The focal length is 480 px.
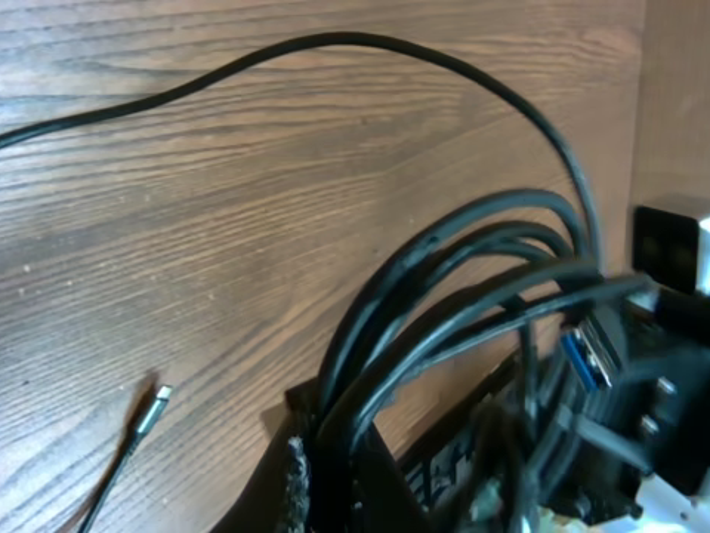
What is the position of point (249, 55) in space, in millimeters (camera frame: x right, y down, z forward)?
(-61, -122, 274)

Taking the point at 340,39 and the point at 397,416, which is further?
the point at 397,416

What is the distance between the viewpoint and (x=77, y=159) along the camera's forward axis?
218 mm

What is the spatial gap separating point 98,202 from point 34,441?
0.121 metres

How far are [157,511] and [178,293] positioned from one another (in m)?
0.134

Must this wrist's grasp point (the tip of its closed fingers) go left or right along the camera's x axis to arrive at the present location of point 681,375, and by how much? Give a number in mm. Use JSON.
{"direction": "right", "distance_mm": 156}

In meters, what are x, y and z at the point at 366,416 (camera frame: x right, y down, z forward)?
(0.002, 0.027, 0.087)

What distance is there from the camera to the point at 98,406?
24.5cm

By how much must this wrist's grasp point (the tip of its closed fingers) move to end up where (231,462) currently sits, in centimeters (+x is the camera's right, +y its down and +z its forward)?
(-7.8, 9.7, 22.3)

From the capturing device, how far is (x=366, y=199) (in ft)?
1.205

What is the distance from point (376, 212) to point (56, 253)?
0.226 metres

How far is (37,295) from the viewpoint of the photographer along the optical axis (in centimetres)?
21.6

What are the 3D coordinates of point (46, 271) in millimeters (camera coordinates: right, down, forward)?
(-144, 2, 217)

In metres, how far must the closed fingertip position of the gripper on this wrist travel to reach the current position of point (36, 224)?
0.189

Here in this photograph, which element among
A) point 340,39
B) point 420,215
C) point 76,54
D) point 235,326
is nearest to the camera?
point 76,54

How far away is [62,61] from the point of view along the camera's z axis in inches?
8.16

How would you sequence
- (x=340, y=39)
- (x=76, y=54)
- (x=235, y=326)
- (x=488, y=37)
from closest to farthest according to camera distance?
1. (x=76, y=54)
2. (x=235, y=326)
3. (x=340, y=39)
4. (x=488, y=37)

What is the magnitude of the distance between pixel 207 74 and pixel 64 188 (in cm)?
9.7

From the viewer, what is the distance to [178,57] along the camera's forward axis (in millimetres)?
244

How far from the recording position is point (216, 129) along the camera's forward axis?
0.267 m

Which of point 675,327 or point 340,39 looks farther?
point 340,39

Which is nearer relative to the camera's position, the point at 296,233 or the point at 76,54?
the point at 76,54

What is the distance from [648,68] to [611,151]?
162 mm

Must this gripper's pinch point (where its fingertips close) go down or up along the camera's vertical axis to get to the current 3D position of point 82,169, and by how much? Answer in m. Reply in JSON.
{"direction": "up", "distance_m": 0.080}

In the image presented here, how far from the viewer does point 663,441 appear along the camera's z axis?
9.25 inches

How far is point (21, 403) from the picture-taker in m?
0.219

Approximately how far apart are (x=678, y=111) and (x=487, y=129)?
19.84 inches
